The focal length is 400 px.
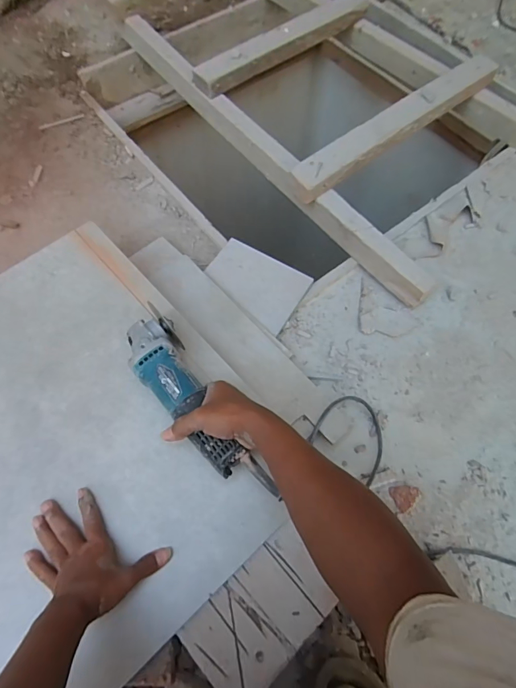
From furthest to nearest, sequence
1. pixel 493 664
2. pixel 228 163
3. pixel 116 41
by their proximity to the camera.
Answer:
pixel 228 163 > pixel 116 41 > pixel 493 664

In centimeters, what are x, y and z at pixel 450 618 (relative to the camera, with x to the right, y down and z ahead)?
(11.5, 16.4, 23.9)

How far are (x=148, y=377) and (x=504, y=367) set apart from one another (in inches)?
22.68

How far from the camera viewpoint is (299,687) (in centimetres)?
49.2

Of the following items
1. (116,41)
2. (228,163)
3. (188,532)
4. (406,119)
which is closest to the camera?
(188,532)

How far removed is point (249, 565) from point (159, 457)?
0.183 m

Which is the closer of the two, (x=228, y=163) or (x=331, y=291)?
(x=331, y=291)

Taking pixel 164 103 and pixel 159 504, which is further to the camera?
pixel 164 103

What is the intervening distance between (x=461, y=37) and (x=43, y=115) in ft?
3.480

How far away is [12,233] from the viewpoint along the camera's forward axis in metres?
0.825

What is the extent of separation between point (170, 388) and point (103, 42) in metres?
1.054

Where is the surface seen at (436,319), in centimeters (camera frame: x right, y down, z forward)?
(32.1, -4.4, 72.3)

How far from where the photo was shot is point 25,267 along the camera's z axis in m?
0.680

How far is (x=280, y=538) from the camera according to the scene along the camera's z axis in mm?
516

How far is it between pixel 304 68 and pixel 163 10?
0.482 m

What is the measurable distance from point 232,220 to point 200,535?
128.7 centimetres

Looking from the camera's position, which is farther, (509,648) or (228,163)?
(228,163)

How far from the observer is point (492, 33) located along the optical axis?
1.037 meters

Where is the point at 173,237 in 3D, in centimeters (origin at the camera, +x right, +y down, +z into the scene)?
(-17.2, -21.9, 82.3)

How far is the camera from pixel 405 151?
1.344 meters

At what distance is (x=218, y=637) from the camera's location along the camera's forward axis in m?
0.476

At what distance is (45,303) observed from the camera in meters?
0.651

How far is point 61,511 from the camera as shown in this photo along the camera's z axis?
51.9 centimetres
